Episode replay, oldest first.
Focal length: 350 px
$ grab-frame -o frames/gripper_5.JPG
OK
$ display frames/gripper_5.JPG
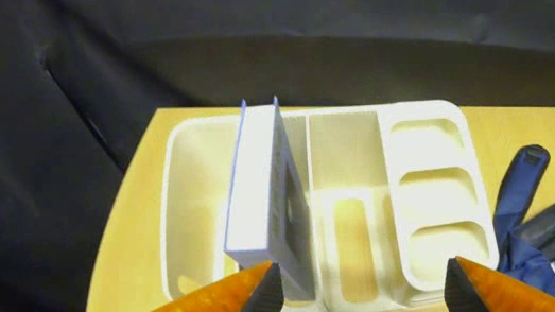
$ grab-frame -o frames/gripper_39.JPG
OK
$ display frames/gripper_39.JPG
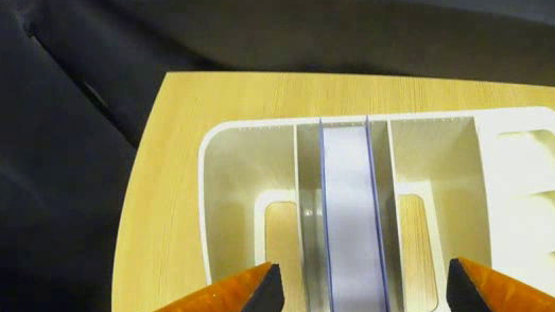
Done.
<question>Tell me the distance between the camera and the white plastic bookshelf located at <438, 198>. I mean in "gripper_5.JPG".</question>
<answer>272 millimeters.</answer>
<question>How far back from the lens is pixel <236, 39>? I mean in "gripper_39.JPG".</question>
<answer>445 millimeters.</answer>
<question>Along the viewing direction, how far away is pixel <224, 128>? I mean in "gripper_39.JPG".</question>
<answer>265 millimeters.</answer>
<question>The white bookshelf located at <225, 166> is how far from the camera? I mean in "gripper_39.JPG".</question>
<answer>299 millimeters.</answer>
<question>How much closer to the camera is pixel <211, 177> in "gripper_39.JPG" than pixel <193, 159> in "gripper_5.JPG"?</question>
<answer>121 millimeters.</answer>
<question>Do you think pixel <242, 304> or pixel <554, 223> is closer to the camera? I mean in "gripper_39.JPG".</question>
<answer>Pixel <242, 304>.</answer>
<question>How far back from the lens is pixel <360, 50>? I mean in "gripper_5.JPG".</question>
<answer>466 millimeters.</answer>
